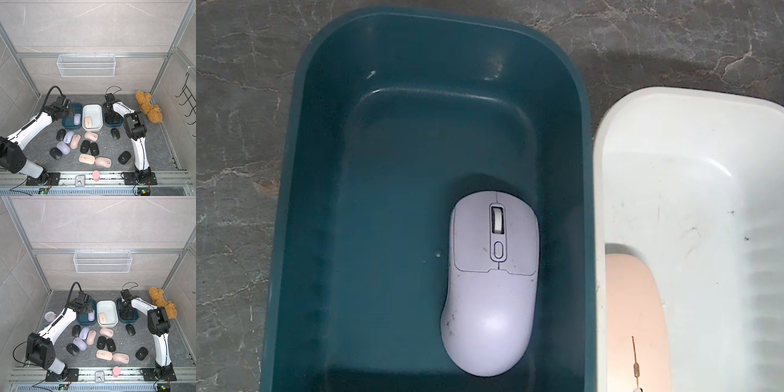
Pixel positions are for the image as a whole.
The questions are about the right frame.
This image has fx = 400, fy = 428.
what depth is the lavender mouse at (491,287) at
23.8 centimetres
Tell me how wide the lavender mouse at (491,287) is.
5.4 centimetres
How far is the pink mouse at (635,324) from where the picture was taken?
26.0 centimetres
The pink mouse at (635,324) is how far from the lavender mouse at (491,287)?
9.9 centimetres
